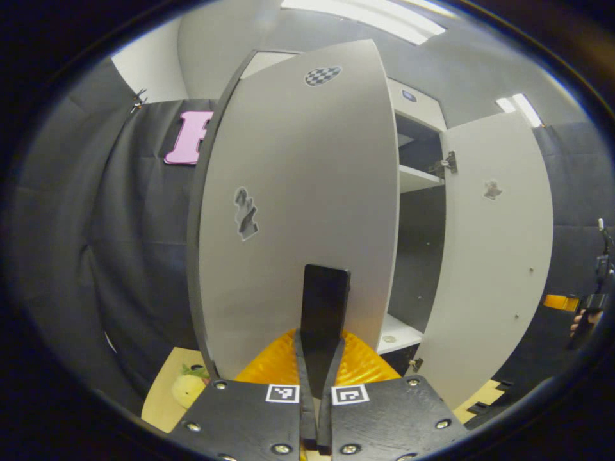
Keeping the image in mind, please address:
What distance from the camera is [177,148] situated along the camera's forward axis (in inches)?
25.61

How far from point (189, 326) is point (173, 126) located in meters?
0.947

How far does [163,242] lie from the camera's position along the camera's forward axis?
1.989 feet

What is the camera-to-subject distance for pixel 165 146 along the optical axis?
630 mm

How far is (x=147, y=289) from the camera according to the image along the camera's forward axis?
1.866ft

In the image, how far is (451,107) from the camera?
10.94 inches

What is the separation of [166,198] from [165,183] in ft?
0.221

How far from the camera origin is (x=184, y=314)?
613 millimetres

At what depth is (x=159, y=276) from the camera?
590mm

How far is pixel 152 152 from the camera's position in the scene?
1.980 feet

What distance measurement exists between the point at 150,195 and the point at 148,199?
1.9 cm

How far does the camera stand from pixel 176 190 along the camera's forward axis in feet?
2.069

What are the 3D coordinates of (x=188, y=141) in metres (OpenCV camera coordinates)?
(-0.495, -0.417, 0.671)

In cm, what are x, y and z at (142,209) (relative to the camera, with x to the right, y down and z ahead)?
(-62.2, -9.2, 58.3)

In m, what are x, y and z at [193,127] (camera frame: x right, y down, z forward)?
(-0.498, -0.508, 0.678)
